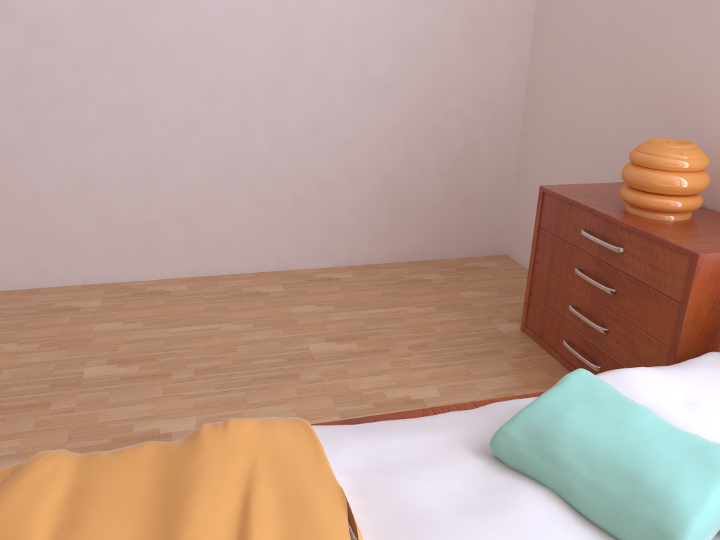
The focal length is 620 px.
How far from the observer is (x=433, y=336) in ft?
8.37

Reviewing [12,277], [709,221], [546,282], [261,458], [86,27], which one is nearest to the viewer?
[261,458]

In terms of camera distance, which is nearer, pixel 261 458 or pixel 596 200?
pixel 261 458

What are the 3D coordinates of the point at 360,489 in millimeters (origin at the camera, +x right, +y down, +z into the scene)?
(1, 437, 1244)

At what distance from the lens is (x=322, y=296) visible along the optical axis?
290cm

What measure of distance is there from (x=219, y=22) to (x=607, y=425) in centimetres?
230

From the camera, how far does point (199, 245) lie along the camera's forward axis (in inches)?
119

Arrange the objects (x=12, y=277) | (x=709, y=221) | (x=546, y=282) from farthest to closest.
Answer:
(x=12, y=277) → (x=546, y=282) → (x=709, y=221)

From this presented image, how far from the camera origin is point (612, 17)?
2.55m

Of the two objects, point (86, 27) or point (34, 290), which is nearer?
point (86, 27)

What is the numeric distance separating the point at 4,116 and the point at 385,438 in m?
2.22

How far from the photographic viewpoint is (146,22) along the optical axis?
263 centimetres

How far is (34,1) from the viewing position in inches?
98.3

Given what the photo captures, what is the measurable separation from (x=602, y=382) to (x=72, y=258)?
2.42m

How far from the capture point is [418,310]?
279cm

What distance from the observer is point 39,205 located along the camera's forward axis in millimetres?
2770

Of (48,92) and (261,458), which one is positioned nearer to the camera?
(261,458)

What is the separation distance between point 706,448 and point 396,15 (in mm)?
2351

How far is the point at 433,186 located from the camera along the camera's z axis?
326 cm

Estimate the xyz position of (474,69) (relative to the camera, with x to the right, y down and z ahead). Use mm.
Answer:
(568, -995, 3102)

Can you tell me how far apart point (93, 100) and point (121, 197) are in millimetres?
436

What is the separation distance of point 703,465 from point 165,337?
1.93 meters

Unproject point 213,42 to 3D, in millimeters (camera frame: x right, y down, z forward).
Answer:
(-642, -996, 2731)
